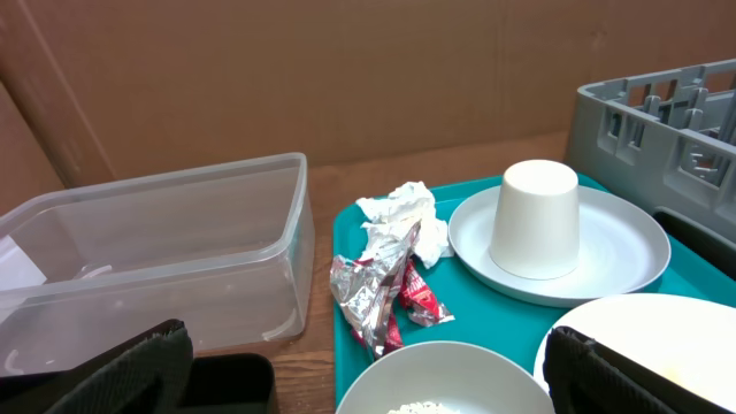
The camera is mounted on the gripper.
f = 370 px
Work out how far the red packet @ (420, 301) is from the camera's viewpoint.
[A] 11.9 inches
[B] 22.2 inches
[A]

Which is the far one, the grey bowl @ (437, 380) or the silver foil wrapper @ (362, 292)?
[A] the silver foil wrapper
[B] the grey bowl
[A]

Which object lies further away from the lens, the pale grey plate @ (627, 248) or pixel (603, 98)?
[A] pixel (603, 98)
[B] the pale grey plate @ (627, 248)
[A]

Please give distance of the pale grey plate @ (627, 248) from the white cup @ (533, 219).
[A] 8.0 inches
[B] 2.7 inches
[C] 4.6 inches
[C]

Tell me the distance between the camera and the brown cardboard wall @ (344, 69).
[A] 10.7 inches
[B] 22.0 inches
[B]

